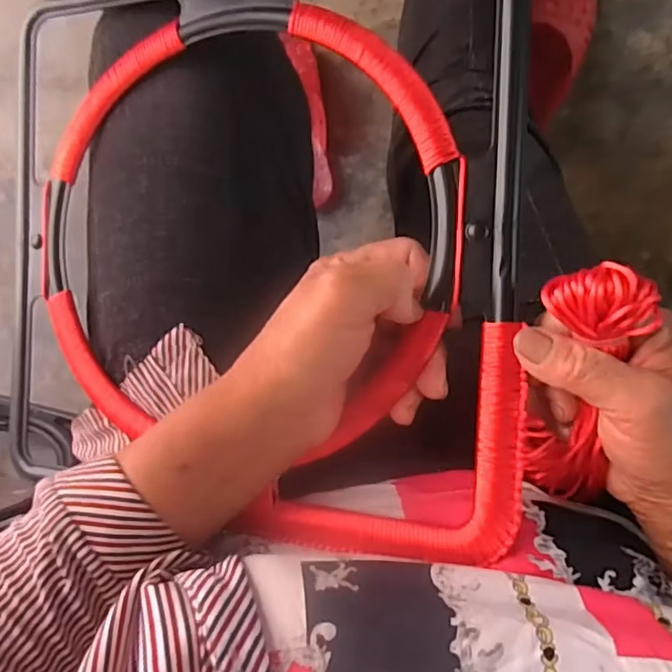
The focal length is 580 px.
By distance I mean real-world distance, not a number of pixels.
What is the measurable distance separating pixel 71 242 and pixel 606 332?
1.063ft

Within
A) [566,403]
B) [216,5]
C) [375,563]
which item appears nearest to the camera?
[375,563]

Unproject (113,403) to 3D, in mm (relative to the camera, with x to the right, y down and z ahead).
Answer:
(-141, 42, 358)

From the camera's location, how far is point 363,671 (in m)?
0.212

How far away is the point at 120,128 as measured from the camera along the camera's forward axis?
0.354m

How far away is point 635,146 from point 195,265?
2.050 ft

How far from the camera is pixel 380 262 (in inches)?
10.45

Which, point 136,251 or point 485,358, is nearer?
point 485,358

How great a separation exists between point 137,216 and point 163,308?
6.0cm

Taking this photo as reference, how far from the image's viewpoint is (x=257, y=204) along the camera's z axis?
1.249 feet

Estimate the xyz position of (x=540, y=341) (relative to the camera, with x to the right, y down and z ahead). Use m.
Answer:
(0.096, 0.002, 0.275)

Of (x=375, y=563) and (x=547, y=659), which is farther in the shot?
(x=375, y=563)

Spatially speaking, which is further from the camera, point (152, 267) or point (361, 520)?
point (152, 267)

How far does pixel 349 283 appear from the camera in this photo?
0.848ft

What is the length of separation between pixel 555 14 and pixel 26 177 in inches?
24.46

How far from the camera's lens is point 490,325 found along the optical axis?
290mm

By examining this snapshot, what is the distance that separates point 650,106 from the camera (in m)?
0.730

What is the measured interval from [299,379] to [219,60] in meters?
0.219

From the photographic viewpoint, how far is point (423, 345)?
0.298 metres

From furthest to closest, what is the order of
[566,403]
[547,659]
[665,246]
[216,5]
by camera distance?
[665,246] > [216,5] > [566,403] > [547,659]

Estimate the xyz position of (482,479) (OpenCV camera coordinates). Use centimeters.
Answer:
(7.1, 6.9, 28.4)

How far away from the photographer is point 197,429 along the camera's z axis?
0.269 m

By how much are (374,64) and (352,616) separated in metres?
0.269
